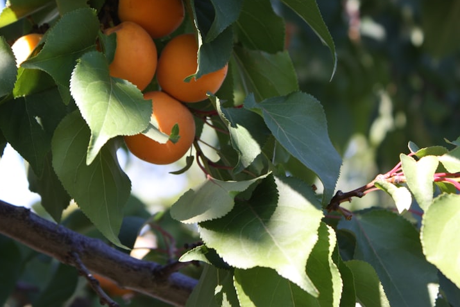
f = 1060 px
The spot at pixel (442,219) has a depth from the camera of 556 mm.
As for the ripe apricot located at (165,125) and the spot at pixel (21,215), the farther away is the spot at pixel (21,215).
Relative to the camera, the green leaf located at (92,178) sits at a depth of 613 mm.
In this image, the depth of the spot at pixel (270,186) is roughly 608 mm.
